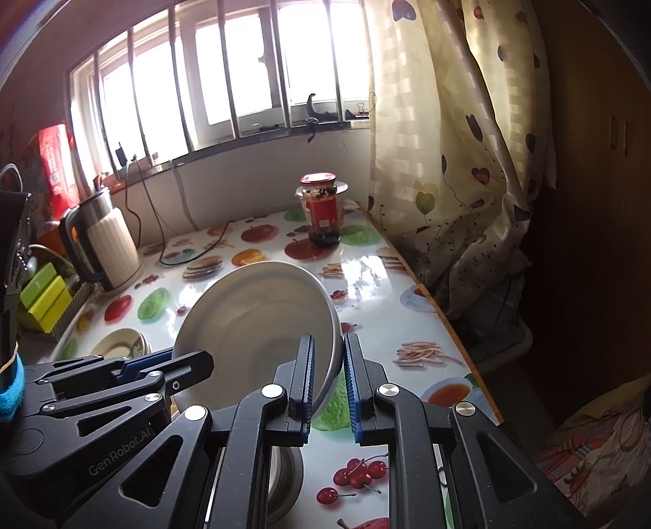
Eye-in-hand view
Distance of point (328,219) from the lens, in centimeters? Point (328,219) sits about 46.0cm away.
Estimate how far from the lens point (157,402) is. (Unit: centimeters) 7.4cm.
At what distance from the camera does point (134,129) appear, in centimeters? About 47.8cm.
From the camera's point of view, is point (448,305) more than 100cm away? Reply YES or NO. NO
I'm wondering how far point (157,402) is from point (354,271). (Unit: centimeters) Roughly 36.7cm.
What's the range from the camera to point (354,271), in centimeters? It's roughly 41.7cm from the lens.
